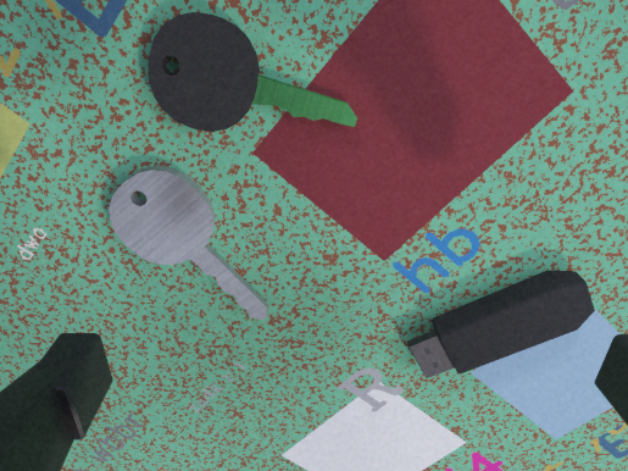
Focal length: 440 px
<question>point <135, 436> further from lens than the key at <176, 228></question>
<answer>Yes</answer>
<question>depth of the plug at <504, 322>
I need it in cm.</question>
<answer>12.3 cm</answer>
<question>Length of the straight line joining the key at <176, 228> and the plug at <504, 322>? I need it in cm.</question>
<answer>9.1 cm</answer>
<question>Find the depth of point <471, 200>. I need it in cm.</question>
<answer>11.6 cm</answer>
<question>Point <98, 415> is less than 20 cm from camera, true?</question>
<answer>Yes</answer>
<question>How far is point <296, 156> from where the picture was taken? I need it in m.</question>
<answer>0.109 m</answer>
